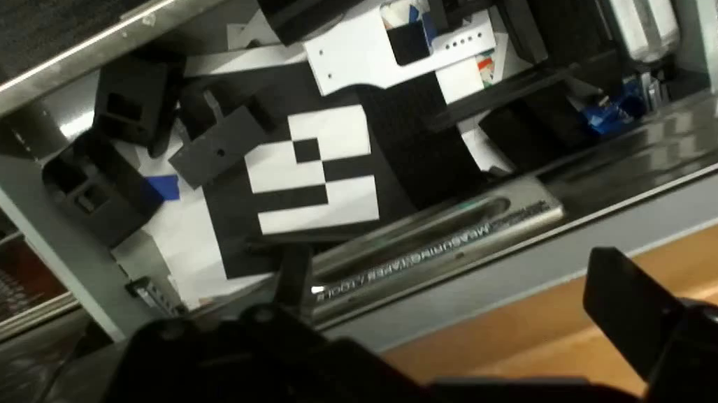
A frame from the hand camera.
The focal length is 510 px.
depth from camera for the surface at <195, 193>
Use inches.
16.8
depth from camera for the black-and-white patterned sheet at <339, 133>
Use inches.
16.2
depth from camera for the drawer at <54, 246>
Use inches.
15.5
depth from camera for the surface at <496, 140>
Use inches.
16.4
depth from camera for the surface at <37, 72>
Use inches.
12.5
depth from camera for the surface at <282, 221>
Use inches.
17.4
